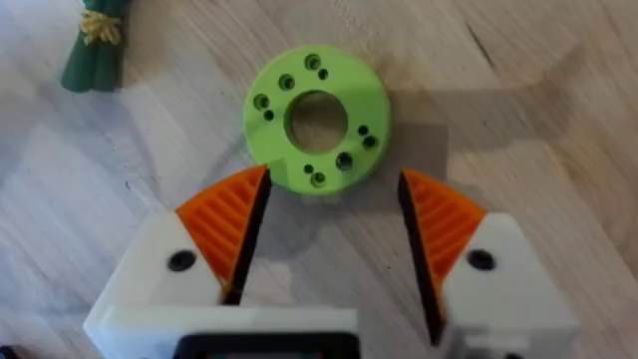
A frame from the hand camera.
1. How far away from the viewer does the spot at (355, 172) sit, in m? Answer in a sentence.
Its depth is about 0.218 m.
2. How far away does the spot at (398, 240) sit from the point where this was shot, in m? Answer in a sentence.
It's 0.244 m away.
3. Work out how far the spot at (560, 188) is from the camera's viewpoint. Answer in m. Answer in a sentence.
That's 0.229 m.
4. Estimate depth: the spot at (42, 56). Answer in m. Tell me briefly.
Around 0.243 m.
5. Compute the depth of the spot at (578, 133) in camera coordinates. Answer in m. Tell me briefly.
Somewhere near 0.223 m.
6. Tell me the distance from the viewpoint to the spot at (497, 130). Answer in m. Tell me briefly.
Looks like 0.226 m.
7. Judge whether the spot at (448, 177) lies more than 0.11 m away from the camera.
yes
